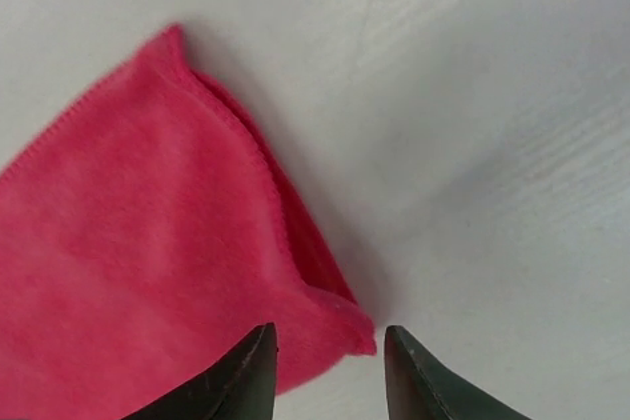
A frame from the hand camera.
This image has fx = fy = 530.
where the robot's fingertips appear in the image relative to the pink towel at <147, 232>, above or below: Below.
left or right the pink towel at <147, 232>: Left.
